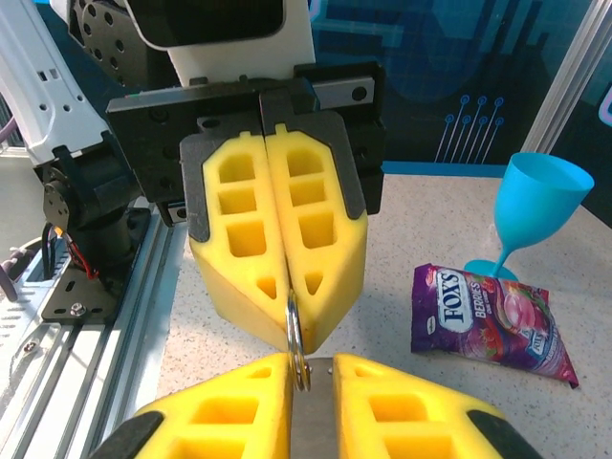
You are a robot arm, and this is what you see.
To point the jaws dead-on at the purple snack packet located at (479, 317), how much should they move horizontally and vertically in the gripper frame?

0.183 m to the right, 0.187 m down.

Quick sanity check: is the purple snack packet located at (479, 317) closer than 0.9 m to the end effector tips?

Yes.

